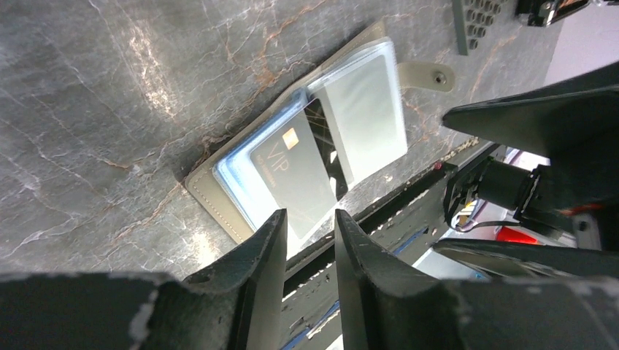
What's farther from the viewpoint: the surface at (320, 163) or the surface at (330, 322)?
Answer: The surface at (330, 322) is more distant.
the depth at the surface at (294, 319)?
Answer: I'd estimate 0.273 m.
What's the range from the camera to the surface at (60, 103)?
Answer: I'd say 0.113 m.
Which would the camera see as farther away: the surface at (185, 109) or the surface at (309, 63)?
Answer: It's the surface at (309, 63).
